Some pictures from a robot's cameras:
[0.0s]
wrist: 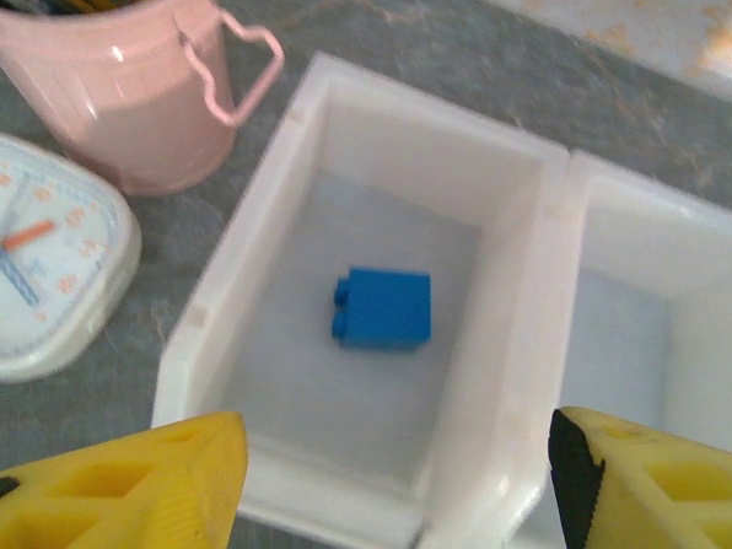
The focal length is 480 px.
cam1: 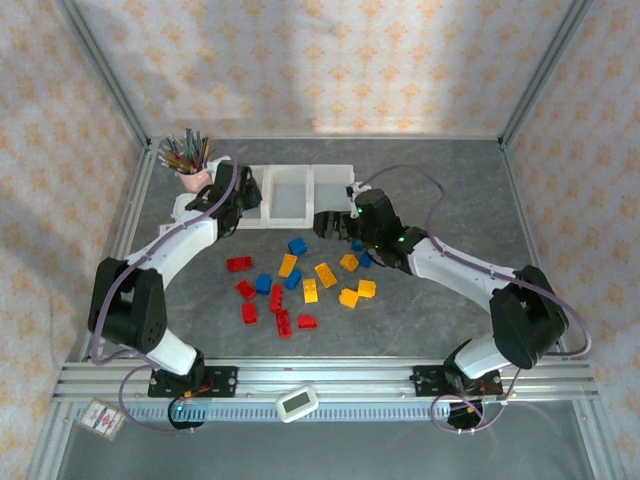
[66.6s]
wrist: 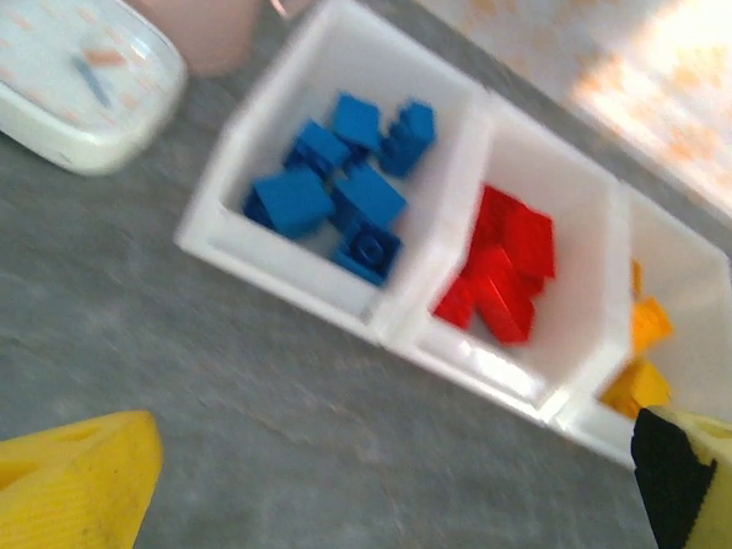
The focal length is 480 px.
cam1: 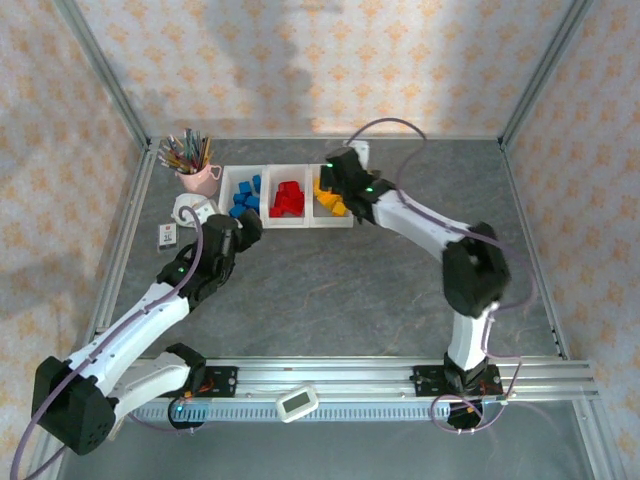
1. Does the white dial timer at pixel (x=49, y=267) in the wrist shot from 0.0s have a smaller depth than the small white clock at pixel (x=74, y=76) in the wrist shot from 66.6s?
Yep.
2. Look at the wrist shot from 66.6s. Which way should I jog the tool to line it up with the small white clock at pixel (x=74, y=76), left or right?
Left.
